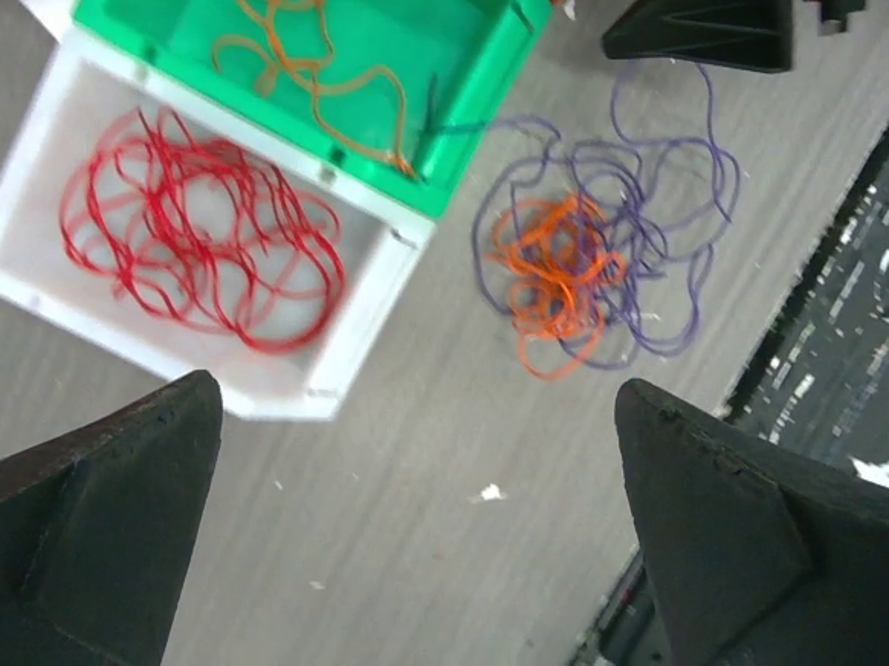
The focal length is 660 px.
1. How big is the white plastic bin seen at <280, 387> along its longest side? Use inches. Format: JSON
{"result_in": 7.2}
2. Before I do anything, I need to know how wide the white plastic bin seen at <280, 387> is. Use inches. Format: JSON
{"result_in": 4.7}
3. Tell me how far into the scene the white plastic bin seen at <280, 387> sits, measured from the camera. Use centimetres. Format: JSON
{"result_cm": 33.6}
